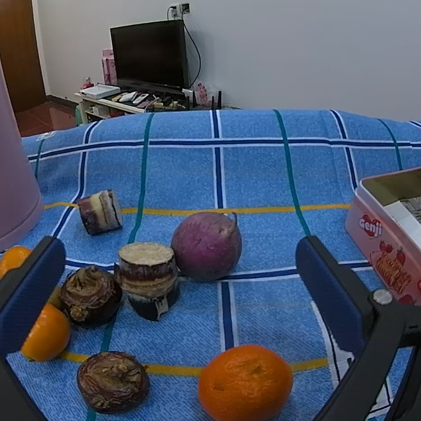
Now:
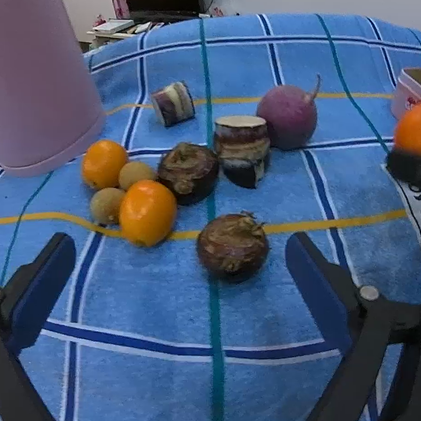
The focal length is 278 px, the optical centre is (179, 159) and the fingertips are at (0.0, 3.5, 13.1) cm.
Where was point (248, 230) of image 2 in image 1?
[120, 376]
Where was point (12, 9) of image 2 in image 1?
out of view
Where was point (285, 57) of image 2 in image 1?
[231, 164]
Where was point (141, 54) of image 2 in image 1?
[85, 148]
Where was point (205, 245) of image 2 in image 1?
[81, 379]
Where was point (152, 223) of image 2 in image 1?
[40, 345]
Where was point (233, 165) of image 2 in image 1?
[133, 298]
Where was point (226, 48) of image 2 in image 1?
[168, 151]
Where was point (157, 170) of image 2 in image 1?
[60, 289]
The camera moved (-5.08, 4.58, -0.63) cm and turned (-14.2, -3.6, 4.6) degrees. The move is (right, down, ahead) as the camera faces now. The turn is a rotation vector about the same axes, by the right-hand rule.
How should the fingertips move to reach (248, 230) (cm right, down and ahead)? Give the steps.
In image 1: (120, 376)
Lens distortion: too large to triangulate
Depth by eye ≈ 14.4 cm
Right of the camera ≈ 3.7 cm
Down from the camera ≈ 3.9 cm
Offset = (right, down, depth) − fingertips = (3.7, 3.9, 14.4) − (0.0, 3.5, 13.1) = (3.7, 0.4, 1.3) cm
Between the fingers? maybe
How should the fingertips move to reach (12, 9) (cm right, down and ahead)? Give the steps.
In image 1: out of view, so can't triangulate
Depth by eye ≈ 16.6 cm
Right of the camera ≈ -13.2 cm
Down from the camera ≈ -11.8 cm
Offset = (right, down, depth) − fingertips = (-13.2, -11.8, 16.6) − (0.0, 3.5, 13.1) = (-13.2, -15.3, 3.5) cm
Between the fingers? no
